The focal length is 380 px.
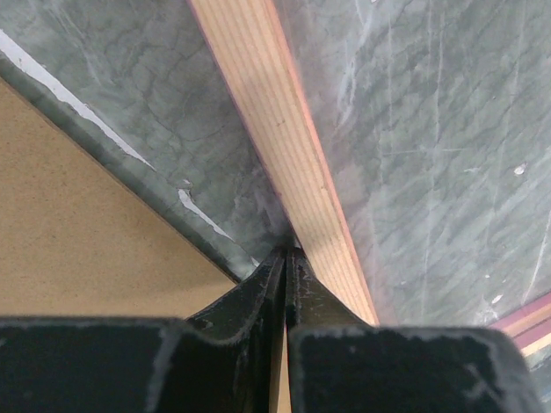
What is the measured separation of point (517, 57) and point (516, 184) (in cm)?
6.3

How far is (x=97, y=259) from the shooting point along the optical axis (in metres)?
0.126

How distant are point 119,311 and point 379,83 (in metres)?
0.121

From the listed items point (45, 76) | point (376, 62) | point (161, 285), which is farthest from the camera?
point (161, 285)

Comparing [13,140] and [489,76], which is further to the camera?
[489,76]

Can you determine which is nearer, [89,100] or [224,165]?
[89,100]

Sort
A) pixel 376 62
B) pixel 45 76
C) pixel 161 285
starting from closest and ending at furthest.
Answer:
1. pixel 45 76
2. pixel 376 62
3. pixel 161 285

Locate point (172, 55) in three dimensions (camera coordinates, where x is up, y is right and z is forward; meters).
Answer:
(0.040, -0.027, 0.103)

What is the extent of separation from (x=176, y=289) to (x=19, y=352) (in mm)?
112

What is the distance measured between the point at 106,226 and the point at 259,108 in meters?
0.060

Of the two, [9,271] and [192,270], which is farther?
[192,270]

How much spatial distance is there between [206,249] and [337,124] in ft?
0.214

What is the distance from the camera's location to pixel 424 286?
0.192 metres

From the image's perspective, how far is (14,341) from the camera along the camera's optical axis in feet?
0.113

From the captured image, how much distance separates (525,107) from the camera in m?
0.146

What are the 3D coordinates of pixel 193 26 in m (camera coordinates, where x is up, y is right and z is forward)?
(0.047, -0.021, 0.101)

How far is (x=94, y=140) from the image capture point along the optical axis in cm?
11.0

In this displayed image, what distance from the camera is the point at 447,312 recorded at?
0.212m

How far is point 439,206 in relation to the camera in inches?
6.42

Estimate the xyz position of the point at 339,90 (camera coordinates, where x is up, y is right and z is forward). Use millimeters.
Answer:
(37, 21, 121)

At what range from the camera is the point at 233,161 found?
12.5 centimetres

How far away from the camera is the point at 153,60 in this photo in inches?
4.03

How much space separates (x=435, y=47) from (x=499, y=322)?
19.7 cm
